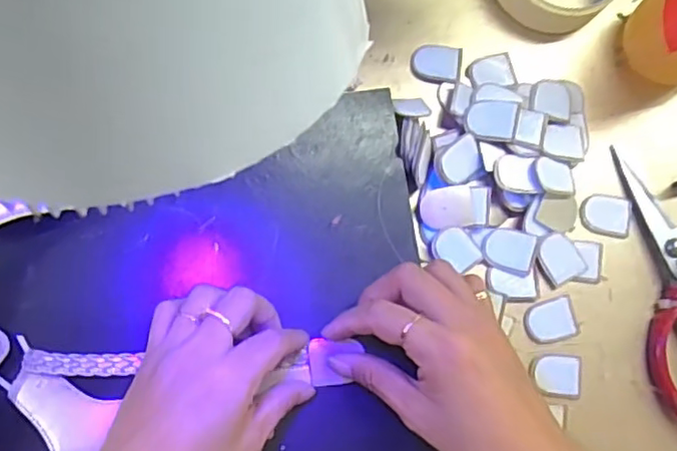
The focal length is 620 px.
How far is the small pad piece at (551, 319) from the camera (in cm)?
40.3
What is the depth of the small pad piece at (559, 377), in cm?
39.6
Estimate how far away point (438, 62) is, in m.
0.419
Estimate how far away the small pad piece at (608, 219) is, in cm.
41.3
